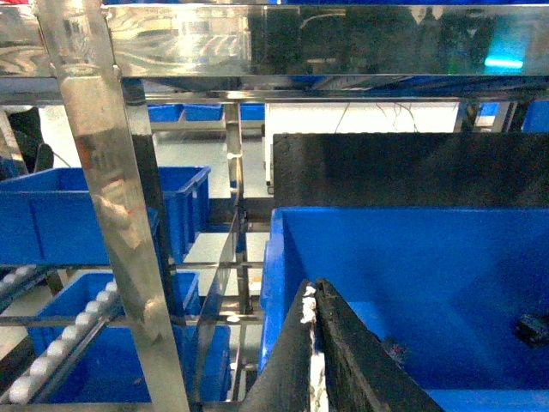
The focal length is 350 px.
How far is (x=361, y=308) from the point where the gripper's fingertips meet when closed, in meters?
0.482

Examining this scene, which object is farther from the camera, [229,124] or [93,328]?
[229,124]

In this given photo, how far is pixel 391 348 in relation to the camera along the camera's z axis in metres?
0.443

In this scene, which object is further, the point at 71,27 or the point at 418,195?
the point at 418,195

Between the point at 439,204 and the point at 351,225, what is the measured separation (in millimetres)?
140

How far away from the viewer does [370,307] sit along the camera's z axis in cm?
55.0

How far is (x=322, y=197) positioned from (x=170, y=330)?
0.301m

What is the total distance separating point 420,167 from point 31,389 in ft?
1.933

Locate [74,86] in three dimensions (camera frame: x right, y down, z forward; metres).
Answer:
(-0.111, -0.070, 0.186)

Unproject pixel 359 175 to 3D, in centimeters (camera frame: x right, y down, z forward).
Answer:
(11.6, -5.6, 50.2)

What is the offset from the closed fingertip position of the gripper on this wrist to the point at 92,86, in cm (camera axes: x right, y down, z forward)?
(-11.0, -9.2, 8.6)

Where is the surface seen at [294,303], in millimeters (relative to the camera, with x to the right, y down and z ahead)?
(4, 22, 85)

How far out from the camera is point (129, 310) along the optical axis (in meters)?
0.282

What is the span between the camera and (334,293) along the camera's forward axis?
0.286ft

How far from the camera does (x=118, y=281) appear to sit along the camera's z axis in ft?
0.895

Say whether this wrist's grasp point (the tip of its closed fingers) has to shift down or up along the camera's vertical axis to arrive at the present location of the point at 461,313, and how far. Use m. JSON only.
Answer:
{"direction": "down", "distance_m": 0.134}

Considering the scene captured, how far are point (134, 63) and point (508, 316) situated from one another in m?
0.601

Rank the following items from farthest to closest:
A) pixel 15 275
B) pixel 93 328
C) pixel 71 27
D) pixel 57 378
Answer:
1. pixel 15 275
2. pixel 93 328
3. pixel 57 378
4. pixel 71 27

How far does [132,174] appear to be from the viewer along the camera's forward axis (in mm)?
213

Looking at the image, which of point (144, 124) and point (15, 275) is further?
point (15, 275)

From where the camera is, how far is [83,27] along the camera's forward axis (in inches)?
6.77

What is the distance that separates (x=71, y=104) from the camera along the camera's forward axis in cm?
19.2

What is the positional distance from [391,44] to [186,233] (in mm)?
652

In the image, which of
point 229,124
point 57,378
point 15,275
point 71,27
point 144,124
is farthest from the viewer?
point 229,124

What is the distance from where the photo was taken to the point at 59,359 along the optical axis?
1.554ft

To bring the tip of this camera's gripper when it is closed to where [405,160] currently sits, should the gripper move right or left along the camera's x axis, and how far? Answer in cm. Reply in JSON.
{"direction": "right", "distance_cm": 17.2}

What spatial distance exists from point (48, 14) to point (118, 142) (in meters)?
0.069
